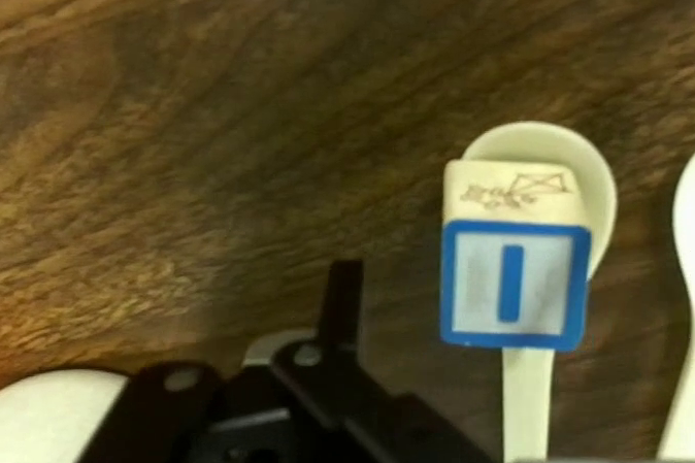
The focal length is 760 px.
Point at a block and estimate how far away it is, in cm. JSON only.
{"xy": [515, 246], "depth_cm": 14.7}
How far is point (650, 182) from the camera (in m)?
0.179
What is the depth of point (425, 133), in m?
0.178
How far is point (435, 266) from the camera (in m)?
0.191
